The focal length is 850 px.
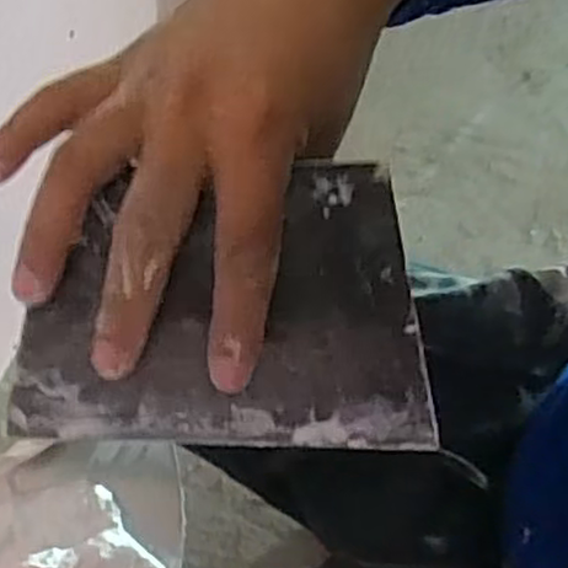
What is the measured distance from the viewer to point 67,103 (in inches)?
11.75

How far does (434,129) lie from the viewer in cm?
111.3

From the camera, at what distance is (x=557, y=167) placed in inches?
43.15

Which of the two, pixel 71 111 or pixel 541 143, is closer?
pixel 71 111

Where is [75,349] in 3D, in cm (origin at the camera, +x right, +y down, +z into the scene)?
(-7.4, 2.3, 29.6)

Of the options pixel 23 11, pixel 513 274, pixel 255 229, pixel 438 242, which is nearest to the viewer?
pixel 255 229

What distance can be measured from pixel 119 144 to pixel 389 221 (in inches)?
3.70

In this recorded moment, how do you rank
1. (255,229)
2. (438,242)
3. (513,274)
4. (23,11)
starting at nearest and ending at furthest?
(255,229)
(513,274)
(23,11)
(438,242)

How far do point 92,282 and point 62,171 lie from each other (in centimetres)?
4.2

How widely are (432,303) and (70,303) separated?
0.942ft

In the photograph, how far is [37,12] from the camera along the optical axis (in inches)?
28.22

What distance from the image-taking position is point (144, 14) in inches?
31.51

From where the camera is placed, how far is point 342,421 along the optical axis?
296 millimetres

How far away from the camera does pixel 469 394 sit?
50.2cm

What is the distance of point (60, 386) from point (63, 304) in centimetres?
2.9

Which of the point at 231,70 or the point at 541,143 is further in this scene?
the point at 541,143

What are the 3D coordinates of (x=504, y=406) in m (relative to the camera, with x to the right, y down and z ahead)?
(0.123, 0.070, 0.498)

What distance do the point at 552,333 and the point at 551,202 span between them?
0.559 metres

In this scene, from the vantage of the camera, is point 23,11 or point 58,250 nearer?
point 58,250

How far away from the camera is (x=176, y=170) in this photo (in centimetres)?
27.3

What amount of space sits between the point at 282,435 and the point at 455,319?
0.829 ft

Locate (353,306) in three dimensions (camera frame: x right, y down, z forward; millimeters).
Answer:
(23, 8, 297)

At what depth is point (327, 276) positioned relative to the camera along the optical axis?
296 mm
